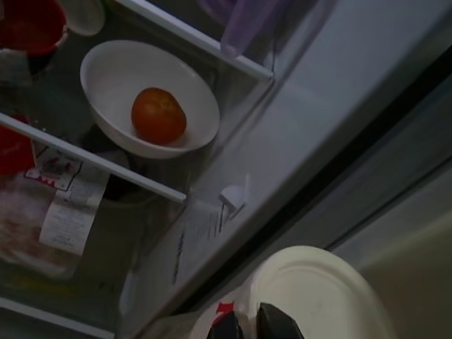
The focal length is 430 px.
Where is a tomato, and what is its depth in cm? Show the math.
Location: (159, 118)
Opposite edges: (144, 90), (169, 141)
Apparent span = √((169 - 144)² + (141 - 90)²) = 57 px
Real span ≈ 6.6 cm
Depth = focal length × real span / apparent span = 430 × 6.6 / 57 = 49.8 cm
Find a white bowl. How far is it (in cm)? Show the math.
Location: (137, 61)
Opposite edges: (95, 47), (196, 149)
Apparent span = √((196 - 95)² + (149 - 47)²) = 144 px
Real span ≈ 16.2 cm
Depth = focal length × real span / apparent span = 430 × 16.2 / 144 = 48.4 cm
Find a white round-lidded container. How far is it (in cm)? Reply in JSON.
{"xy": [336, 311], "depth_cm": 14.6}
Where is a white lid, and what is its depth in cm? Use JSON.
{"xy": [83, 5], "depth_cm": 53.4}
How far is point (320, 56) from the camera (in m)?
0.316
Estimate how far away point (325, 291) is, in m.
0.145
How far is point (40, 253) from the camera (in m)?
0.579
